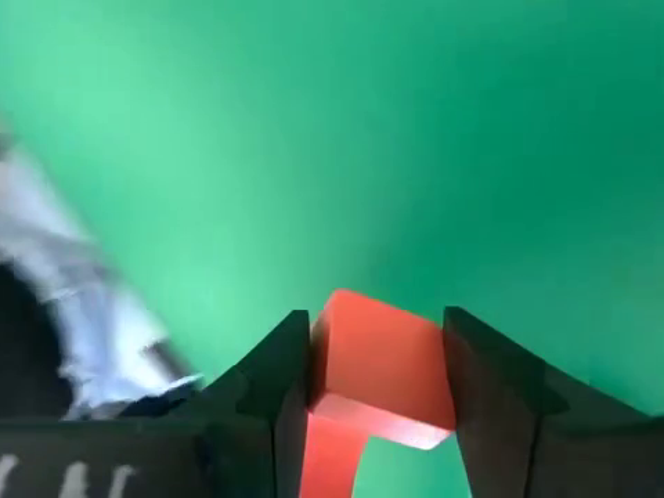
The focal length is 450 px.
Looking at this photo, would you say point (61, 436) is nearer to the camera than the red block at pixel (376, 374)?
yes
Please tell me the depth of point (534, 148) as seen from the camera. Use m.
Close to 0.11m.
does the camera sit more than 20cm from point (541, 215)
no
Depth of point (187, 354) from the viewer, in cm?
Looks like 23cm.
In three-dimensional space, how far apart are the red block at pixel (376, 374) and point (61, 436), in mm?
~65mm
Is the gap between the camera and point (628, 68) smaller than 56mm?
no
